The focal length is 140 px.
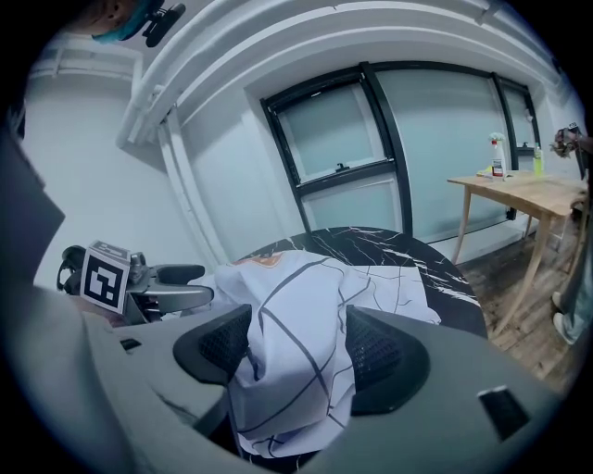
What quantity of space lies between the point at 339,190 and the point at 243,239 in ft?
3.075

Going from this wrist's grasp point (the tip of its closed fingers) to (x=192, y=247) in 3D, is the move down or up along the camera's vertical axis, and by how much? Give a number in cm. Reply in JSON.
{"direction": "down", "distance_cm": 5.2}

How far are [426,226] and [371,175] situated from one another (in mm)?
731

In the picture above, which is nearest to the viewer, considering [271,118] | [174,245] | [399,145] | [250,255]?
[250,255]

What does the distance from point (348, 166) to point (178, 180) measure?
1395 millimetres

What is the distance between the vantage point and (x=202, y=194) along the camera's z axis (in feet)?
3.619

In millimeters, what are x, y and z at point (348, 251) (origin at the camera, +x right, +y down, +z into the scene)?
(154, 42, 399)

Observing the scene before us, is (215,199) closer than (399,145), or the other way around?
(399,145)

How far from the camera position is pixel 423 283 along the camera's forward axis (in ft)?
0.636

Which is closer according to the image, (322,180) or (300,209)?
(322,180)

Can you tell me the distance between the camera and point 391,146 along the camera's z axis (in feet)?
2.715

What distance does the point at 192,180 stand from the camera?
0.883m

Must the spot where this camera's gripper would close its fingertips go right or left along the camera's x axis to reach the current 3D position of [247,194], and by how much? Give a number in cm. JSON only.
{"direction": "left", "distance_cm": 36.3}

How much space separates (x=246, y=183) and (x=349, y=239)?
85.6 cm

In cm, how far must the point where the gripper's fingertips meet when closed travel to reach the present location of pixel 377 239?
38.4

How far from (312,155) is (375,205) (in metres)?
0.688

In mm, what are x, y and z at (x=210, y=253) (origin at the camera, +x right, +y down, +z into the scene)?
(-738, 138, 1087)

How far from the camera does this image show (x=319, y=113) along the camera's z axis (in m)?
0.903

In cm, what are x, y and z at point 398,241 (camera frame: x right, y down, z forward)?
(28.3, 1.1, 33.8)

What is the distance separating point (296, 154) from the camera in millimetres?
1099

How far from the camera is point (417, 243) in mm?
294

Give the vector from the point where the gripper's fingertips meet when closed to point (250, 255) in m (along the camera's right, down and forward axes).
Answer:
(-0.212, 0.036, 0.536)

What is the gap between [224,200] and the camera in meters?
1.070

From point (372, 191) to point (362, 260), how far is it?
0.971 m

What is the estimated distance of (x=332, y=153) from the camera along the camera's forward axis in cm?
103.0

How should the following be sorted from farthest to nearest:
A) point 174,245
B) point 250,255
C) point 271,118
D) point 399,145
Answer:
point 174,245, point 271,118, point 399,145, point 250,255
